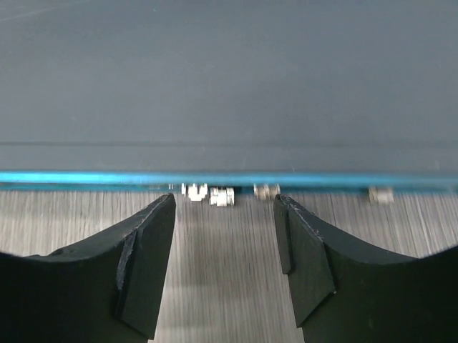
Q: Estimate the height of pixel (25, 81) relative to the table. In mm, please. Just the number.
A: 42
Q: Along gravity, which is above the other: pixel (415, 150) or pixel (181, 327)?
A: pixel (415, 150)
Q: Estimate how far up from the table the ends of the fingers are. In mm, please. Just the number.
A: 30
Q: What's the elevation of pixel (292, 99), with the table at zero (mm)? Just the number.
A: 42
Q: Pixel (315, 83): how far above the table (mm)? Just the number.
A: 42
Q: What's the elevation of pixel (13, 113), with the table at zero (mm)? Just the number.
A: 43
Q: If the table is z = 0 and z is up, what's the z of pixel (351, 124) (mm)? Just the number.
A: 42
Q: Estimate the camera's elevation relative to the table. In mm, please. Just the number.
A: 180
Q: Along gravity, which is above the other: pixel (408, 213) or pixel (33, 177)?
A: pixel (33, 177)
